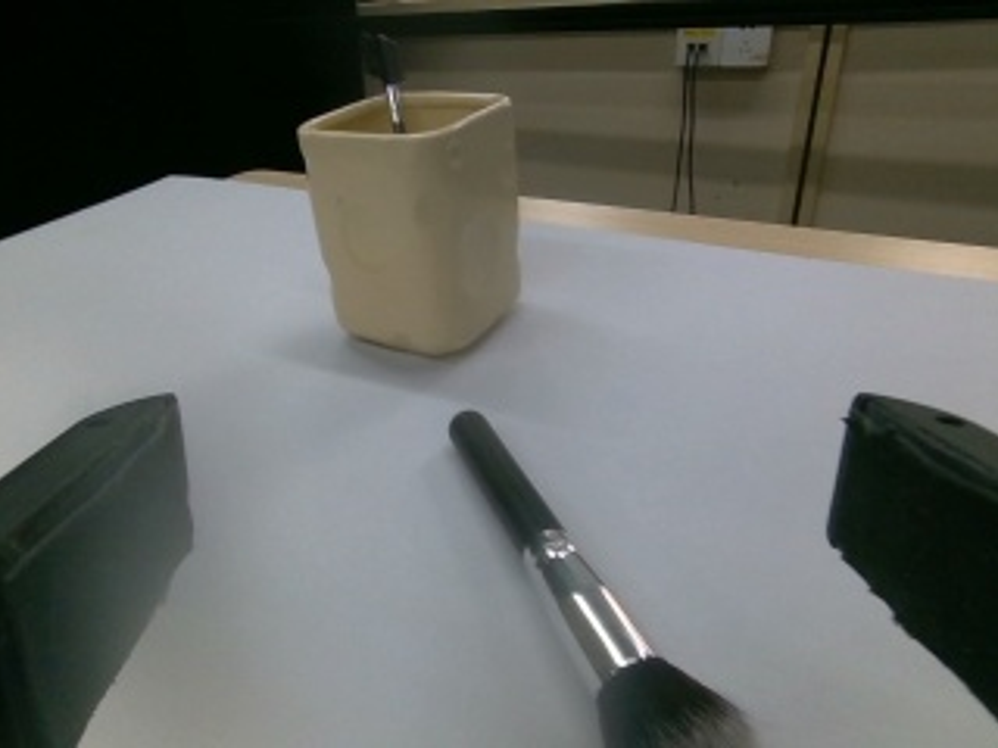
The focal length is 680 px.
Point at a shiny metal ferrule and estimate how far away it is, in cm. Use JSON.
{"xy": [606, 637], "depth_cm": 17.3}
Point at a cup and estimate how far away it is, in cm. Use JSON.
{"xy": [413, 191], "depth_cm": 28.0}
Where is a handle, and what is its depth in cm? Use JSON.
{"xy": [509, 490], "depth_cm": 22.7}
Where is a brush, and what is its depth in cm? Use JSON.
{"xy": [662, 712], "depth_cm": 14.6}
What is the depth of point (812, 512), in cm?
22.5
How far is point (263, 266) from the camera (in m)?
0.46
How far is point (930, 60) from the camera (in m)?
1.17
